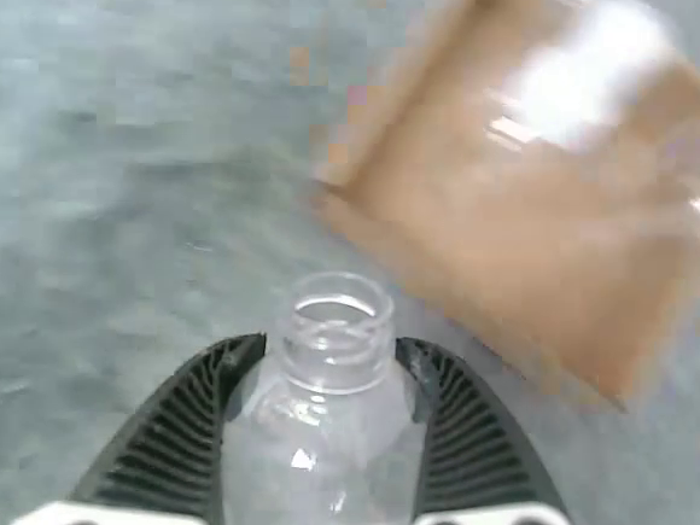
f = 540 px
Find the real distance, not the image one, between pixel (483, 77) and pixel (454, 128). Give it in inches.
1.3 in
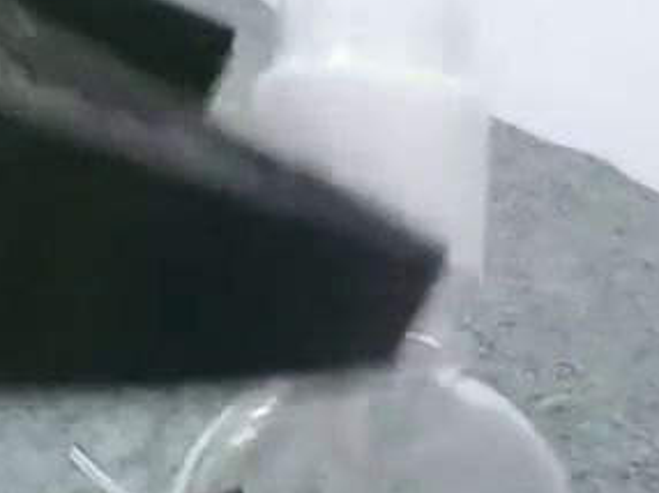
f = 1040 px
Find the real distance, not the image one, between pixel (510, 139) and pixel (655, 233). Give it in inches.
3.9 in
